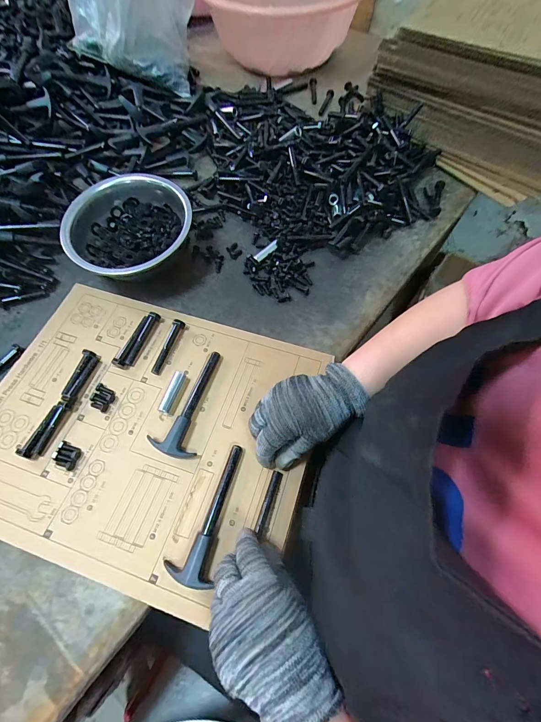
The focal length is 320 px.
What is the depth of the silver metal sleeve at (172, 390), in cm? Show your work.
Opposite edges: (182, 371), (163, 413)
True size ≈ 5.4 cm
Size in pixels = √((182 - 163)² + (413 - 371)²) = 46 px
Depth = focal length · true size / size in pixels = 320 · 5.4 / 46 = 37.6 cm
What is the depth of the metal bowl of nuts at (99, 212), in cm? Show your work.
Opposite edges: (60, 226), (191, 226)
True size ≈ 18.4 cm
Size in pixels = 191 - 60 = 131 px
Depth = focal length · true size / size in pixels = 320 · 18.4 / 131 = 44.9 cm
